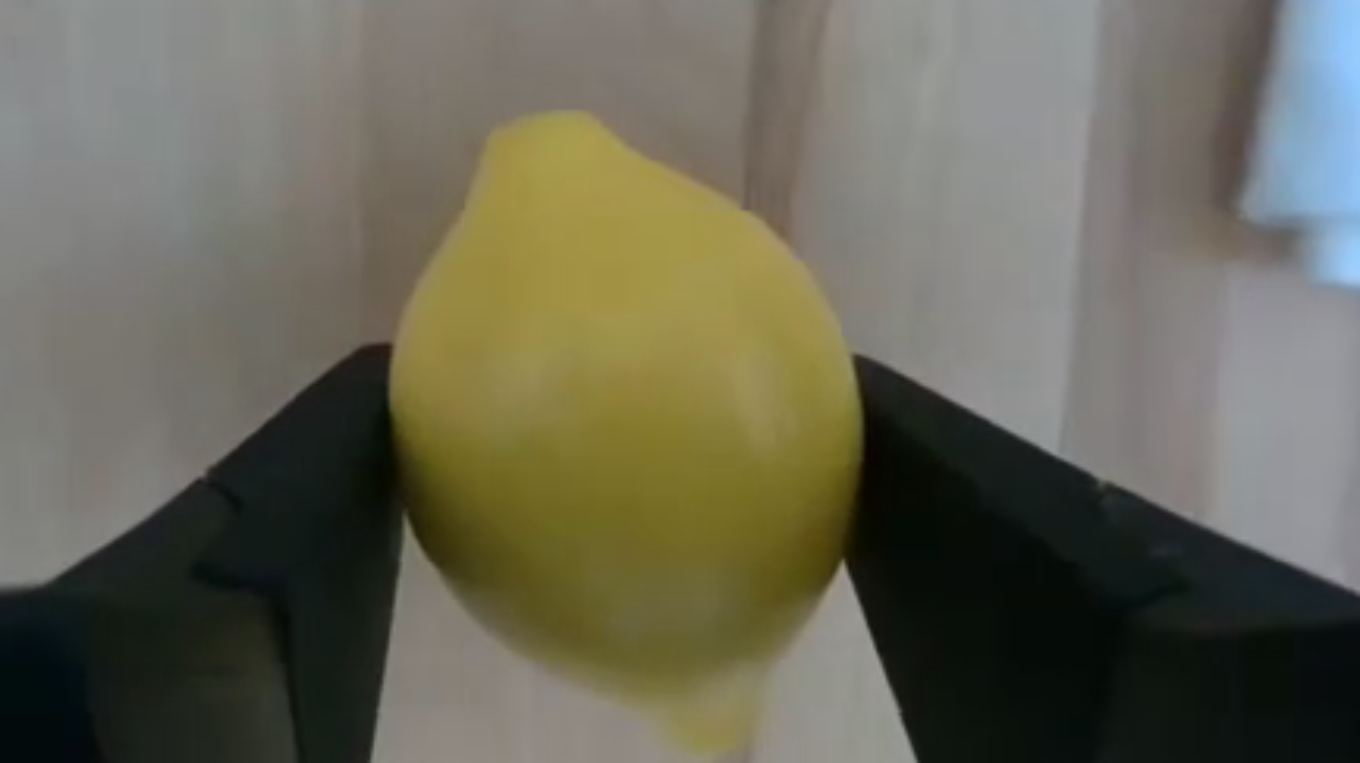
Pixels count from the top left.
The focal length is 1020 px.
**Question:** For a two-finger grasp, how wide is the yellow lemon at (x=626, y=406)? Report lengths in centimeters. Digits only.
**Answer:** 4.3

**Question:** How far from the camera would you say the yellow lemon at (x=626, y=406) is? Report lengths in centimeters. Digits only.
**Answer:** 8.1

